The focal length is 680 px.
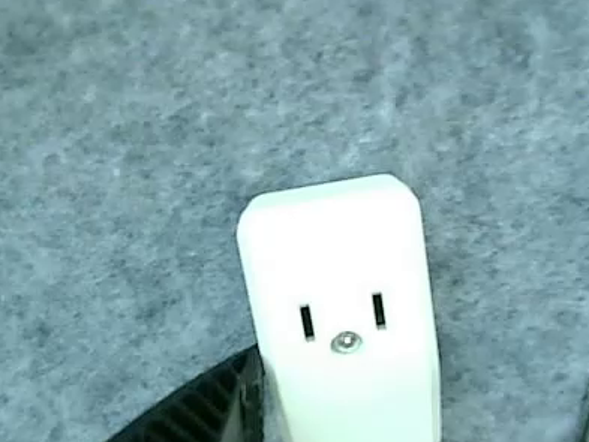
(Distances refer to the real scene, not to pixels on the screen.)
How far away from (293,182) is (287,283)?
2.4 centimetres

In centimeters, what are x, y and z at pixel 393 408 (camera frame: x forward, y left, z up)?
(11.4, -1.7, -3.2)

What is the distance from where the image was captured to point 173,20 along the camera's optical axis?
121mm

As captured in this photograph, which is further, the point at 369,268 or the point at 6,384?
the point at 6,384

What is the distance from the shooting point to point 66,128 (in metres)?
0.13

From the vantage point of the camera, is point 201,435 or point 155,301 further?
point 155,301

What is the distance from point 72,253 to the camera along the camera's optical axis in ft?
0.44

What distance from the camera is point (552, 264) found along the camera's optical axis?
12.7 centimetres

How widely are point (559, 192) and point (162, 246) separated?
7.5cm

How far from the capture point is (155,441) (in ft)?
0.33

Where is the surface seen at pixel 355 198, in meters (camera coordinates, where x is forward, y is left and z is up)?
(0.108, -0.010, 0.004)

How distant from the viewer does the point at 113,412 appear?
14.1 centimetres

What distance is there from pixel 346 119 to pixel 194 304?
0.05 metres

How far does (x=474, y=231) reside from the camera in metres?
0.13

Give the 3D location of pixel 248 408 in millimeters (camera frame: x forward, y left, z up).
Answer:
(115, 8, -32)

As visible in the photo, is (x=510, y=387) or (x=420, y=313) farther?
(x=510, y=387)

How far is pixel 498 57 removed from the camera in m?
0.12

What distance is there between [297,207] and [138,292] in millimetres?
44

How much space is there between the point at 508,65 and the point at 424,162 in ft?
0.07

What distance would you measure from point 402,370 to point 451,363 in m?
0.03

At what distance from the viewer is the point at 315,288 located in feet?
0.36
